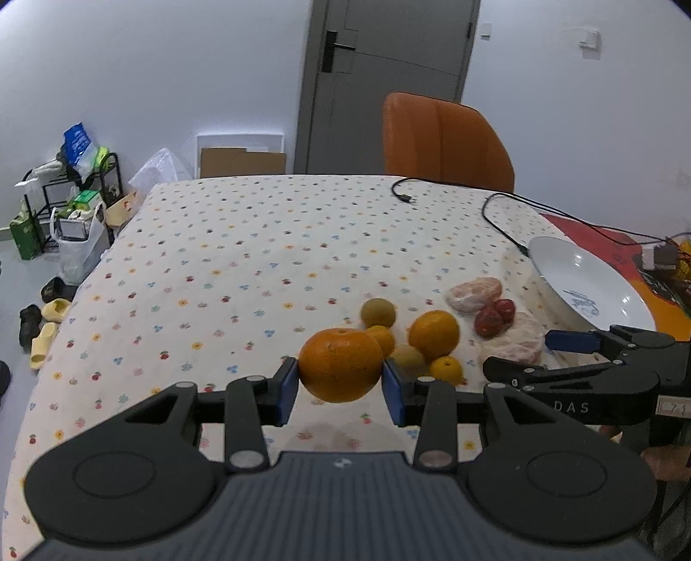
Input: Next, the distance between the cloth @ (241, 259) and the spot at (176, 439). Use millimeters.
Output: 262 mm
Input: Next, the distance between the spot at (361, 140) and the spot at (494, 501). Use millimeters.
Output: 1802 mm
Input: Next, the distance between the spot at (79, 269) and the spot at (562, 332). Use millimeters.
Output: 1763 mm
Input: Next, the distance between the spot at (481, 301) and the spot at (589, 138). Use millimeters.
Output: 1076 mm
